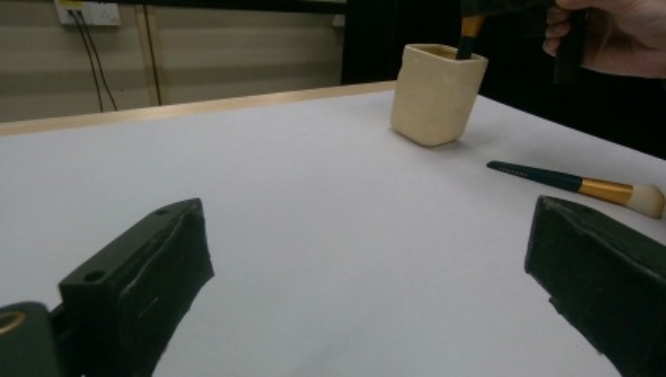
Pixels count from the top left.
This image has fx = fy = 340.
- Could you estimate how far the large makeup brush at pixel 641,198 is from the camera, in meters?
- 0.351m
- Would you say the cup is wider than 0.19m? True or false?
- false
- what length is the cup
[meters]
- 0.135m
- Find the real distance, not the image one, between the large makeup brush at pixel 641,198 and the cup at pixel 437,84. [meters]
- 0.243m
